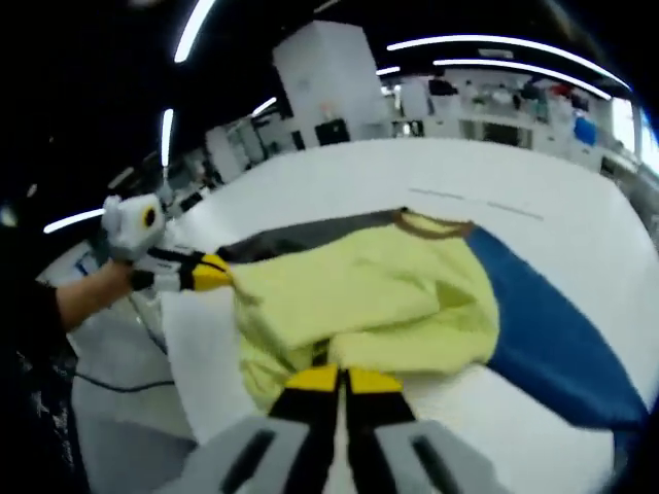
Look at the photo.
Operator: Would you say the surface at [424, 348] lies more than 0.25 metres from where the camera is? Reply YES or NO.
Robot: NO
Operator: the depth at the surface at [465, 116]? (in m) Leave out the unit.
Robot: 1.55
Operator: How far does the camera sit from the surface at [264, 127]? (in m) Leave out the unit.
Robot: 4.66
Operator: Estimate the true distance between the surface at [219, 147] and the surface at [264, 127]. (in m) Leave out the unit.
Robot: 1.31
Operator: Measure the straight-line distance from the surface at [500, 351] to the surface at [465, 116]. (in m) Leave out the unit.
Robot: 2.46
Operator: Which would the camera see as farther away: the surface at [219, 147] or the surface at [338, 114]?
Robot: surface at [219, 147]
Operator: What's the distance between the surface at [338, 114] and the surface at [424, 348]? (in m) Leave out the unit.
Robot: 2.89
